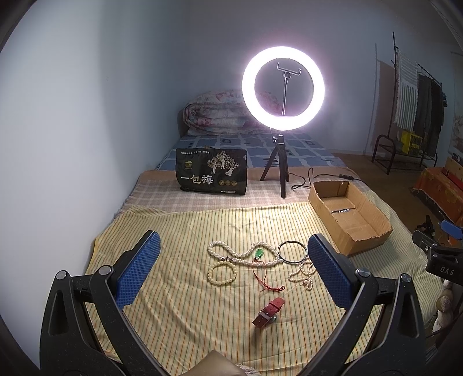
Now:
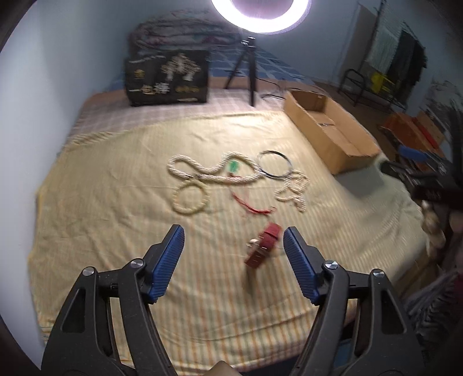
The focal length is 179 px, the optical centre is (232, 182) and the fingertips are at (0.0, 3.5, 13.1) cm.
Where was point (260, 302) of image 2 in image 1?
[260, 353]
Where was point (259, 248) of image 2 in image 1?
[264, 314]
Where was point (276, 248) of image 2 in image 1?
[281, 316]
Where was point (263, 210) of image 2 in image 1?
[276, 288]
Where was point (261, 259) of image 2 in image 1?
[267, 323]
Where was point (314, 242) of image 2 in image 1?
[315, 314]
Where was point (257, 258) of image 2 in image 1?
[261, 320]
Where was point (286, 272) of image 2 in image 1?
[285, 335]
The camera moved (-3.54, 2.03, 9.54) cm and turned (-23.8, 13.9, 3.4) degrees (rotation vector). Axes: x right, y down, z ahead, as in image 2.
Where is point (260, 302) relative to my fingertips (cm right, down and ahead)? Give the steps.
In image 1: (260, 353)
Lens distortion: too large to triangulate
Estimated depth ≈ 19.1 cm
Right of the camera ≈ 3.7 cm
Down from the camera ≈ 15.5 cm
Offset = (right, down, depth) - fingertips = (3.7, 15.5, 19.1) - (0.0, 3.5, 13.1) = (3.7, 12.0, 6.0) cm
If I closed now, would that point be between the fingertips? no
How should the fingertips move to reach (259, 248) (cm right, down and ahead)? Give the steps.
In image 1: (264, 314)
Lens distortion: too large to triangulate
Estimated depth ≈ 19.0 cm
Right of the camera ≈ 3.1 cm
Down from the camera ≈ 7.5 cm
Offset = (right, down, depth) - fingertips = (3.1, 7.5, 19.0) - (0.0, 3.5, 13.1) = (3.1, 4.0, 5.9) cm
If I closed now, would that point be between the fingertips? no
